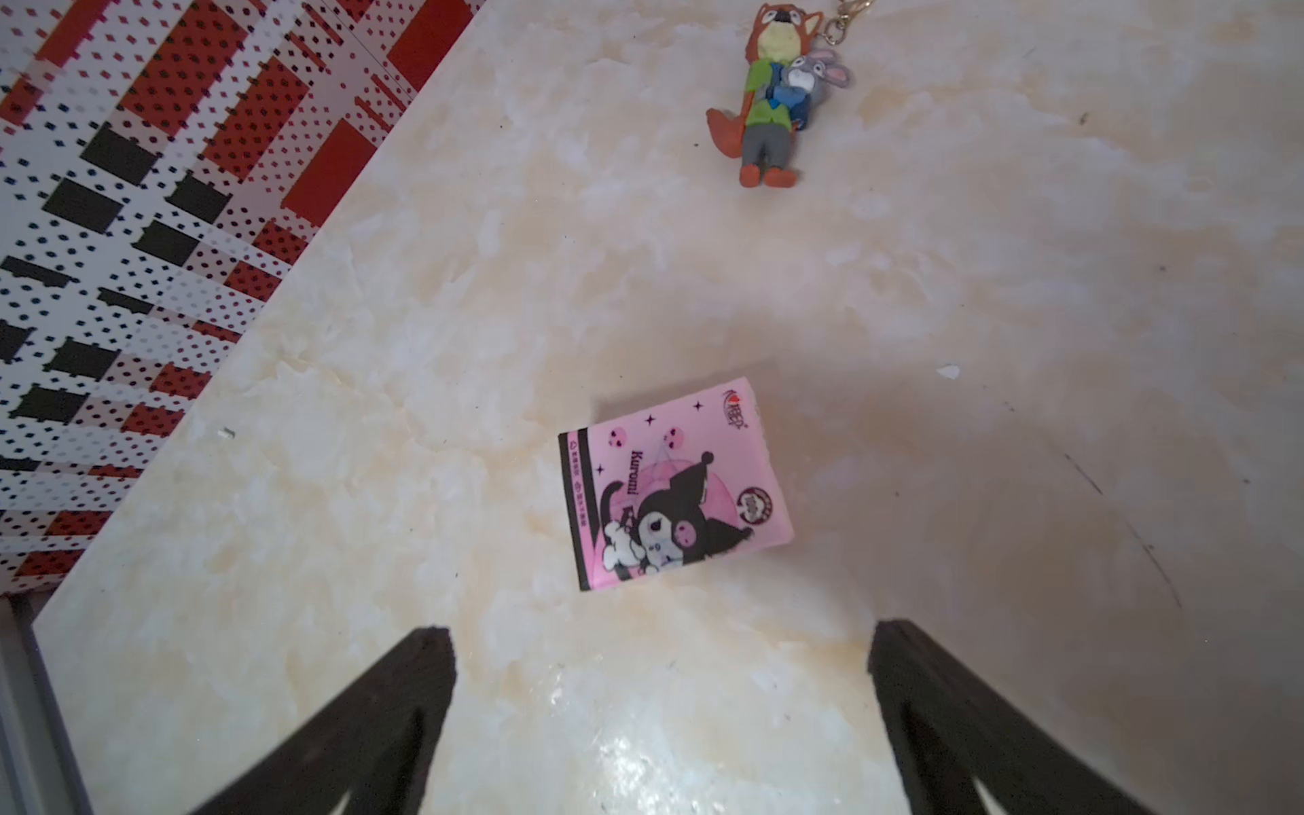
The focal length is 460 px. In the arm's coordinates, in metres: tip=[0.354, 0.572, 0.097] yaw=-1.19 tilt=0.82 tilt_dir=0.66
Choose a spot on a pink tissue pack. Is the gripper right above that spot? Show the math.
Pink tissue pack: at (667, 473)
Where the gripper would land: (716, 621)
Gap right in the picture: about -0.010 m
Gap up in the picture: about 0.046 m
Picture right, in the arm's axes = (cos(yaw), sin(yaw)) = (cos(-1.19), sin(-1.19)) = (0.372, -0.928)
Picture up, in the arm's axes = (-sin(yaw), cos(yaw)) = (0.928, 0.372)
Move = gap right * picture right + gap up * picture up = -0.010 * (0.372, -0.928) + 0.046 * (0.928, 0.372) = (0.039, 0.026) m
Target = tip + move = (0.354, 0.572) + (0.039, 0.026) = (0.393, 0.598) m
Distance to move = sqrt(0.039^2 + 0.026^2) = 0.047 m
Lined up (within 0.02 m)? 0.047 >= 0.02, so no
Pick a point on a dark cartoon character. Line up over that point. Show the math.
Dark cartoon character: at (672, 536)
Where the gripper would land: (716, 621)
Gap right in the picture: about -0.009 m
Gap up in the picture: about 0.027 m
Picture right, in the arm's axes = (cos(yaw), sin(yaw)) = (cos(-1.19), sin(-1.19)) = (0.372, -0.928)
Picture up, in the arm's axes = (-sin(yaw), cos(yaw)) = (0.928, 0.372)
Move = gap right * picture right + gap up * picture up = -0.009 * (0.372, -0.928) + 0.027 * (0.928, 0.372) = (0.022, 0.018) m
Target = tip + move = (0.354, 0.572) + (0.022, 0.018) = (0.376, 0.590) m
Distance to move = sqrt(0.022^2 + 0.018^2) = 0.028 m
Lined up before the move (within 0.02 m)? 0.028 >= 0.02, so no
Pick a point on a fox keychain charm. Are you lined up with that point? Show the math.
Fox keychain charm: at (794, 69)
Where the gripper would land: (716, 621)
Gap right in the picture: about 0.044 m
Gap up in the picture: about 0.204 m
Picture right, in the arm's axes = (cos(yaw), sin(yaw)) = (cos(-1.19), sin(-1.19)) = (0.372, -0.928)
Picture up, in the arm's axes = (-sin(yaw), cos(yaw)) = (0.928, 0.372)
Move = gap right * picture right + gap up * picture up = 0.044 * (0.372, -0.928) + 0.204 * (0.928, 0.372) = (0.206, 0.035) m
Target = tip + move = (0.354, 0.572) + (0.206, 0.035) = (0.560, 0.607) m
Distance to move = sqrt(0.206^2 + 0.035^2) = 0.209 m
Lined up (within 0.02 m)? 0.209 >= 0.02, so no
